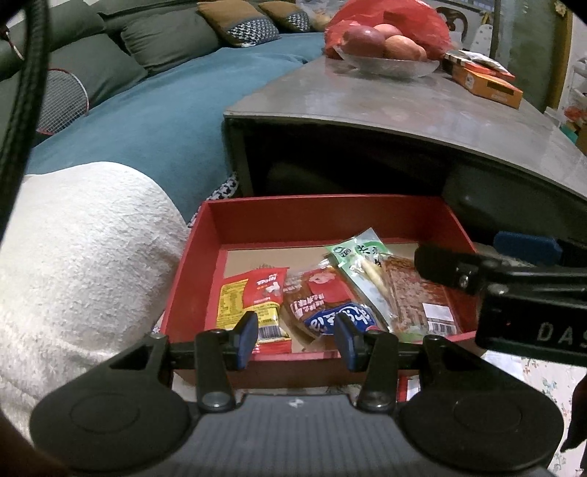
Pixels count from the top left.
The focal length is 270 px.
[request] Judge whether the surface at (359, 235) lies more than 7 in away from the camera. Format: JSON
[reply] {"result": true}
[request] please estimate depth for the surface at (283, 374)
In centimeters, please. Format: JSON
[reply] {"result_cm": 18.7}
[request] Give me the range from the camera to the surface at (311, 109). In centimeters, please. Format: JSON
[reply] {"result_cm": 28.5}
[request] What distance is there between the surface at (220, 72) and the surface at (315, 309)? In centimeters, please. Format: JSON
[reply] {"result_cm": 49.1}
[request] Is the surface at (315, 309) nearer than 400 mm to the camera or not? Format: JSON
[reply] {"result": true}
